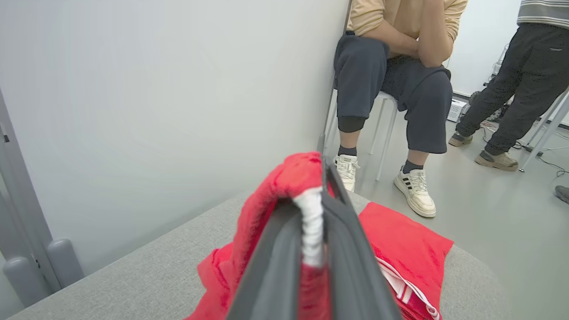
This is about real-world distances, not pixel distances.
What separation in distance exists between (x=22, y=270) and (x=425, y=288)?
727 millimetres

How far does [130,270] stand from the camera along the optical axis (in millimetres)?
379

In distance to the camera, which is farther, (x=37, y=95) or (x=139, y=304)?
(x=37, y=95)

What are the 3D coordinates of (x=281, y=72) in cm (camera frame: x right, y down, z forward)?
(-0.9, -28.4, 83.3)

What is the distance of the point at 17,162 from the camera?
0.450 m

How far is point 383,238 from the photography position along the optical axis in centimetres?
47.4

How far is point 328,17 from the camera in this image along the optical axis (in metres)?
0.898

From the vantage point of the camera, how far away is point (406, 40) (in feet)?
3.146

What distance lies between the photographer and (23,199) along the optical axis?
477 millimetres

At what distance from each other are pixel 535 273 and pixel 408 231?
2.972 feet

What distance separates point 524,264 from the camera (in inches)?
38.43

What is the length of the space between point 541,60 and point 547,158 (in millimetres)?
1282

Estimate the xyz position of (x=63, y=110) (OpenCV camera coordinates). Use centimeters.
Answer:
(-38.8, -8.8, 46.8)

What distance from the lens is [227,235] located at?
0.456m

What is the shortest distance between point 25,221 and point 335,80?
1.001 metres

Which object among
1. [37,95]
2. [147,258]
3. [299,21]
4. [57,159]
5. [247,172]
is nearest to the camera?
[147,258]

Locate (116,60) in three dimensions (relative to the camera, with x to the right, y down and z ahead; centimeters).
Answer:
(-31.5, -18.8, 49.6)

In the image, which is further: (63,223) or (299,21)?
(299,21)

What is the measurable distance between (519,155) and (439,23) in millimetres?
2076

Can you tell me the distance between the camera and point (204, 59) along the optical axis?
0.625 meters

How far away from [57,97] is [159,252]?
0.322 metres

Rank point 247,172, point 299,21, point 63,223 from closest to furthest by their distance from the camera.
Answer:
1. point 63,223
2. point 299,21
3. point 247,172

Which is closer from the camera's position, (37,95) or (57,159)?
(37,95)
